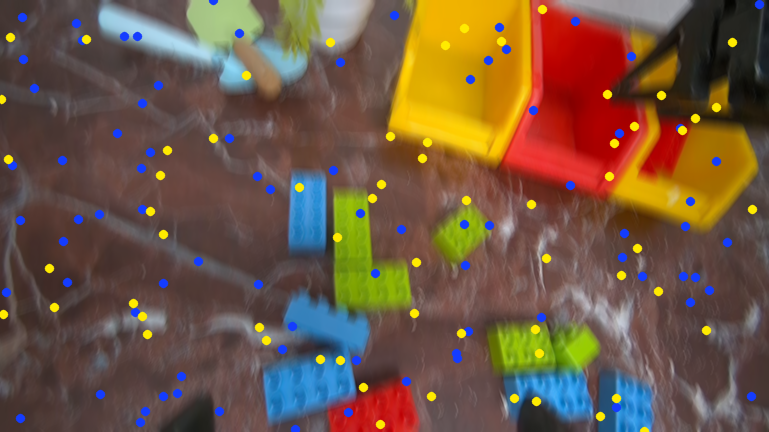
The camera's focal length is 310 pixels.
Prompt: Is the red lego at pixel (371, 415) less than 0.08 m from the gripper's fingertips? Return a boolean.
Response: False

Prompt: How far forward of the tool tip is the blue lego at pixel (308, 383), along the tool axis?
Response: 0.099 m

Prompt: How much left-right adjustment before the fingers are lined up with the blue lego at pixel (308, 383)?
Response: 0.039 m left

